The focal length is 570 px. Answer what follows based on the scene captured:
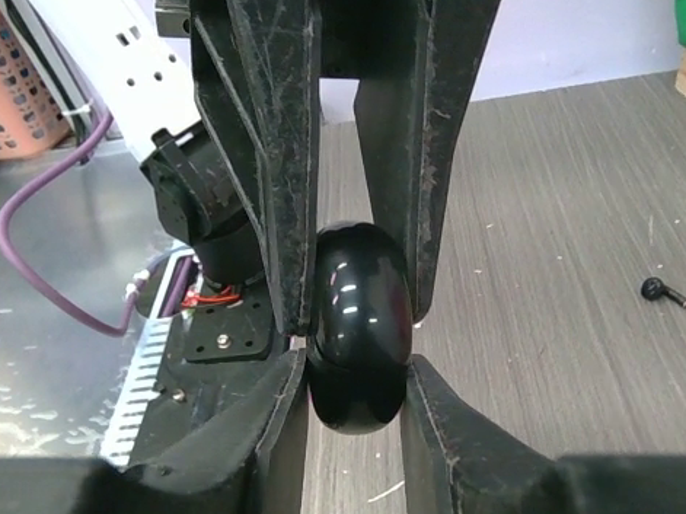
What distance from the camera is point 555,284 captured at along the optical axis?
430 millimetres

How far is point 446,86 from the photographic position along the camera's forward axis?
11.9 centimetres

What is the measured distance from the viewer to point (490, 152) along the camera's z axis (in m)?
0.576

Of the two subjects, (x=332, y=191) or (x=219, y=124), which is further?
(x=332, y=191)

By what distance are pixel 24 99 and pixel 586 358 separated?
0.708 metres

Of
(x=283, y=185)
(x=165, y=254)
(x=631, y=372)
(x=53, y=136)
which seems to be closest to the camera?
(x=283, y=185)

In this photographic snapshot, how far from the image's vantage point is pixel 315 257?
0.123 m

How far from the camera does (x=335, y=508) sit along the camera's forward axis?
337mm

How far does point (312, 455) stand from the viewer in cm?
36.8

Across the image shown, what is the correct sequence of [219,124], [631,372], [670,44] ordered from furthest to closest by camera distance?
[670,44], [631,372], [219,124]

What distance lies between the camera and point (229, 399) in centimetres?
41.0

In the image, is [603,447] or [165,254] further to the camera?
[165,254]

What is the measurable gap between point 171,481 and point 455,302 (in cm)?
38.8

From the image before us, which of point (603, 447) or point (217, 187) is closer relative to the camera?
point (603, 447)

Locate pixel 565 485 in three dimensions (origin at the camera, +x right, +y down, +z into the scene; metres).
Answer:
(0.013, 0.014, 0.033)

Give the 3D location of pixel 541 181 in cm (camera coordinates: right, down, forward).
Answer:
(18.3, -6.9, 52.5)

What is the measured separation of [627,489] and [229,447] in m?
0.064

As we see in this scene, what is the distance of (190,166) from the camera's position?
1.286ft

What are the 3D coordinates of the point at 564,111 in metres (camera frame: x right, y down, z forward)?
(0.233, -0.153, 0.601)

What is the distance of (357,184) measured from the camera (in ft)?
1.913

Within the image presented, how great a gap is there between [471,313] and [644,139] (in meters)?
0.270

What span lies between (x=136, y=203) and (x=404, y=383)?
1.900 ft

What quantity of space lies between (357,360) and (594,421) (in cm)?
28.6
